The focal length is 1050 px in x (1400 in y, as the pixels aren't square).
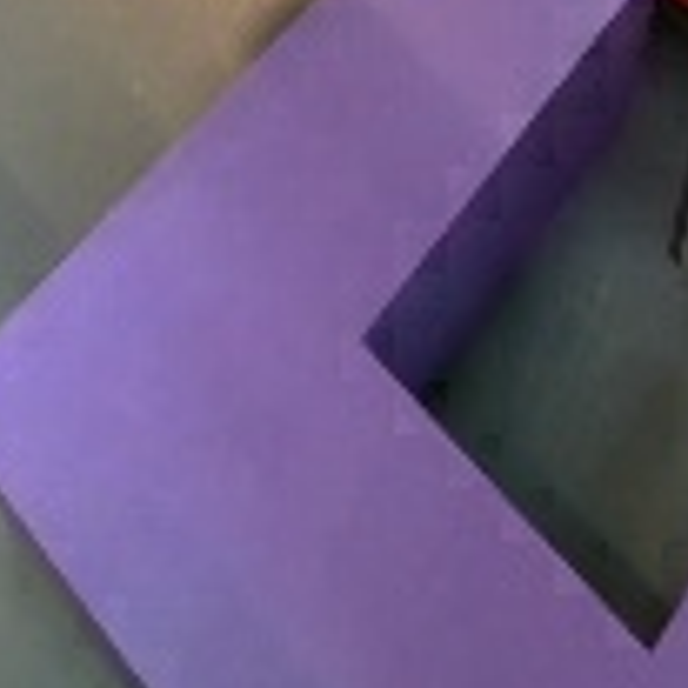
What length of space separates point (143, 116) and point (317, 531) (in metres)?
0.075

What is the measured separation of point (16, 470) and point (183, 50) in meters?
0.074

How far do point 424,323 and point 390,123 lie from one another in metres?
0.020

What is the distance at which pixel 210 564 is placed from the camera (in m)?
0.108

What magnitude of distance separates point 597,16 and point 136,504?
0.245ft

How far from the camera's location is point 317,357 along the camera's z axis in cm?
11.6

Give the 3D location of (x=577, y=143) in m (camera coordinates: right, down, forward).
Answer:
(0.034, -0.022, 0.150)

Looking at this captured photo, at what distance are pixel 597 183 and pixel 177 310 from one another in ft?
0.240

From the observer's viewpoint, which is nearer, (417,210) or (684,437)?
(417,210)

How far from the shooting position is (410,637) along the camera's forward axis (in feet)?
0.345

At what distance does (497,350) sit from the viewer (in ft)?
0.492

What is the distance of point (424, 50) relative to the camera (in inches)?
5.20

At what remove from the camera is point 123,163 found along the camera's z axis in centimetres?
16.2

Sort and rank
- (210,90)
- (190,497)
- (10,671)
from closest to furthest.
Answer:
(190,497)
(10,671)
(210,90)

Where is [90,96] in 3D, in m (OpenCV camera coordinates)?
(-0.040, -0.030, 0.167)

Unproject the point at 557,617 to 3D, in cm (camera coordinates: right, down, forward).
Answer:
(2.2, 2.1, 10.6)

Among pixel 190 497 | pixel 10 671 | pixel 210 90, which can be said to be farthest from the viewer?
pixel 210 90

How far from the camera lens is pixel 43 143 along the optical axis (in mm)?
164

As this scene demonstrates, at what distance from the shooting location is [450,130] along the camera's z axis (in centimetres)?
12.8

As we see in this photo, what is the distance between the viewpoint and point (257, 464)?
0.112 m

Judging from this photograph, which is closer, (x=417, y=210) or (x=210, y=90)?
(x=417, y=210)

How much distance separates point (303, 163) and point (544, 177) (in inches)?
1.46

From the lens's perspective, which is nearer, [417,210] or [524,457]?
[417,210]
